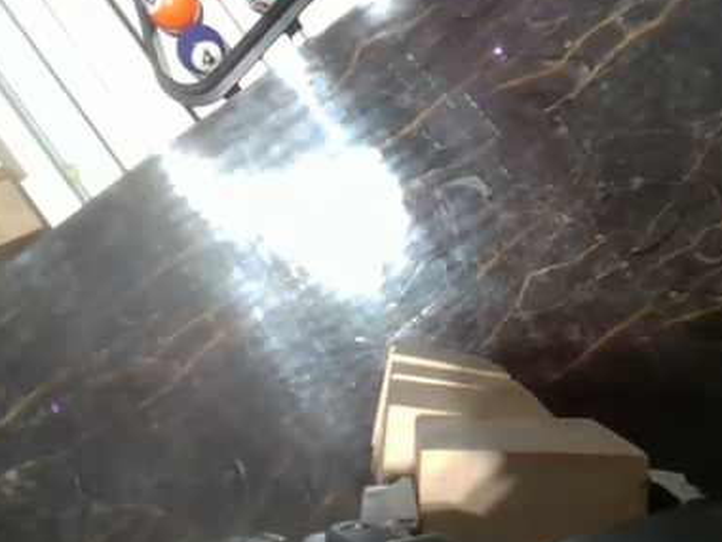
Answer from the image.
Query: Tell me how far into the scene the surface at (x=181, y=520) sits, measured from the camera.
Result: ~441 mm
Query: Could you tell me how far apart the surface at (x=177, y=147) and the surface at (x=213, y=272) really are?
Result: ~67 mm
Query: How far does the surface at (x=213, y=272) lie from the point of view of this shot?
Result: ~444 mm
Query: How far back from the lens is the surface at (x=177, y=147)?
Result: ~447 mm
Query: How far does the camera sit from the surface at (x=616, y=105)?
Result: ~440 mm
Query: From the camera, how far is the surface at (x=360, y=455)?
Result: ~439 mm
